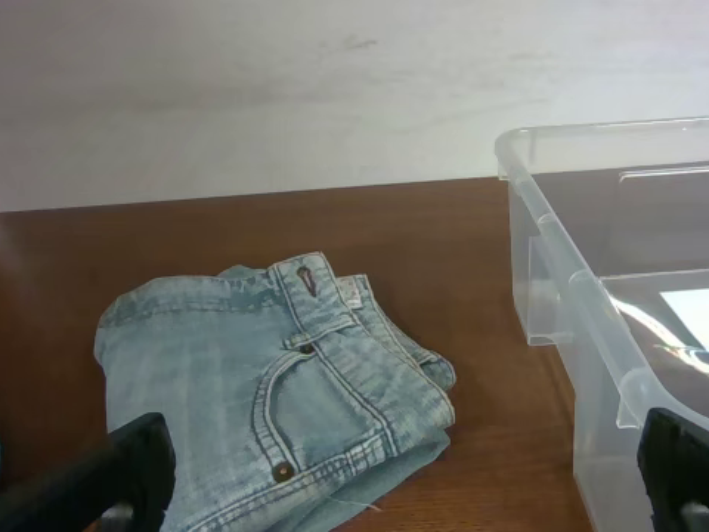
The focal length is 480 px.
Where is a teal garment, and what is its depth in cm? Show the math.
Position in the image: (296, 390)
Endpoints: (108, 426), (452, 370)
Span in pixels = sqrt((452 - 108)^2 + (426 - 370)^2) = 349 px
Physical span: about 20.1 cm
Distance from the camera = focal length * physical span / span in pixels = 480 * 20.1 / 349 = 27.6 cm
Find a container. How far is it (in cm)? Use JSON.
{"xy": [696, 222], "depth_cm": 38.0}
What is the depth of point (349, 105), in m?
0.57
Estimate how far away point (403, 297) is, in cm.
41.7
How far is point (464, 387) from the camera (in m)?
0.33
